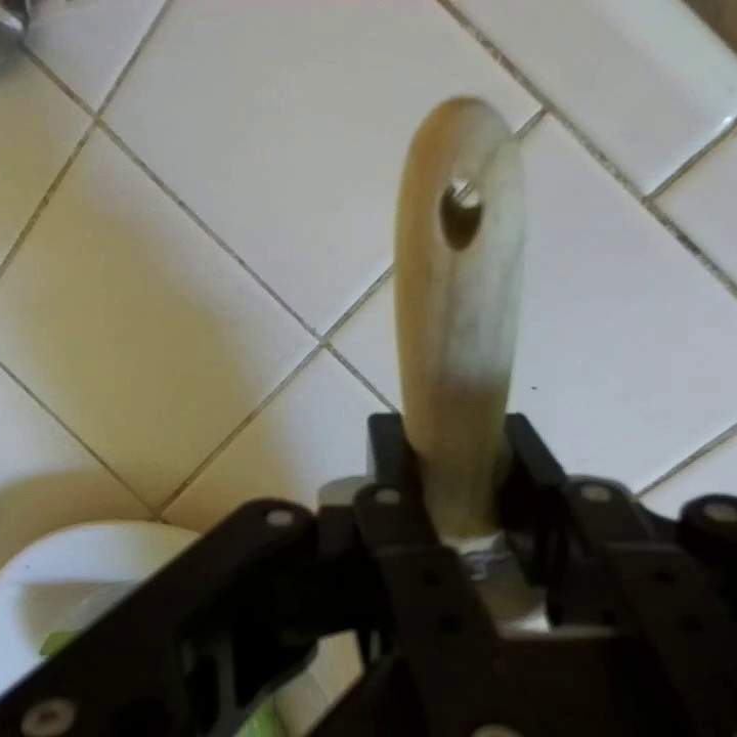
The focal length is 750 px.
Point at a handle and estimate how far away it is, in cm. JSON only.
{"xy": [459, 244], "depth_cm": 14.0}
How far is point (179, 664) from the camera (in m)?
0.091
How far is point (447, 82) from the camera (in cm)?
22.8
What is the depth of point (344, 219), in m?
0.252
